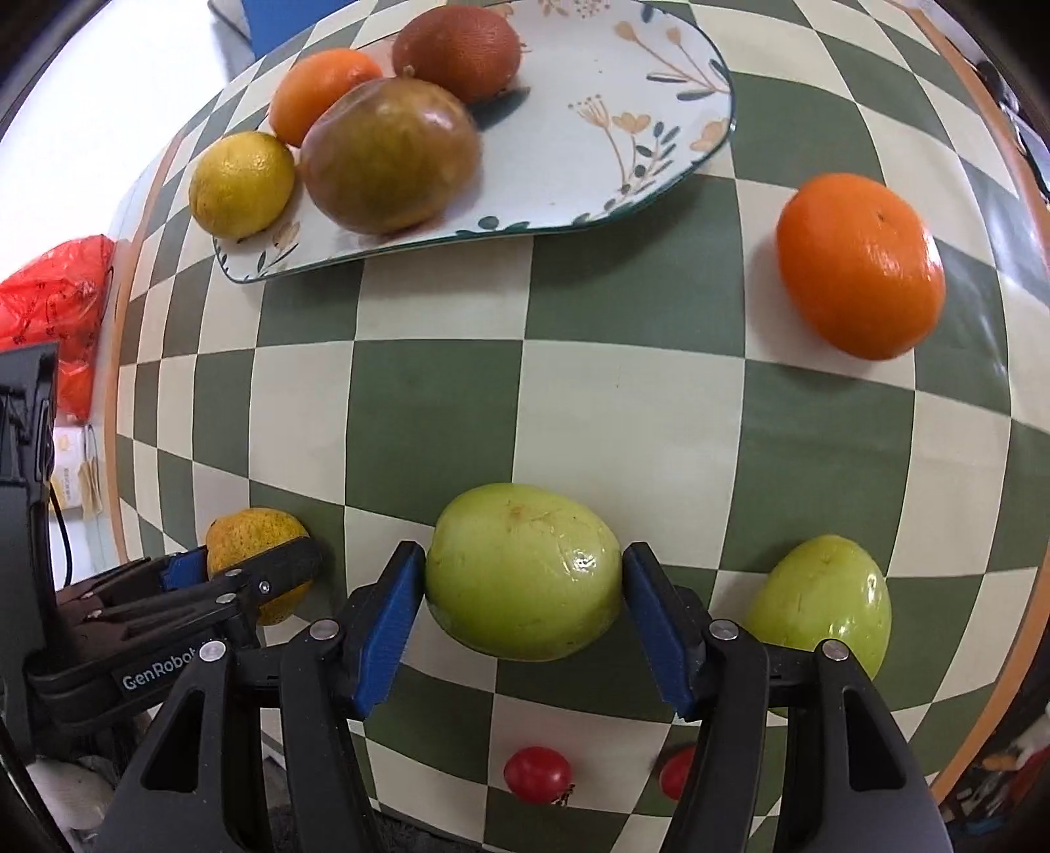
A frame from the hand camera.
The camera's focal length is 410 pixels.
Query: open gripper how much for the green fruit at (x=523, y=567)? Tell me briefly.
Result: Around 54 millimetres across.
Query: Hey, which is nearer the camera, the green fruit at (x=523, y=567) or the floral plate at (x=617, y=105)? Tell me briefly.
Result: The green fruit sits closer.
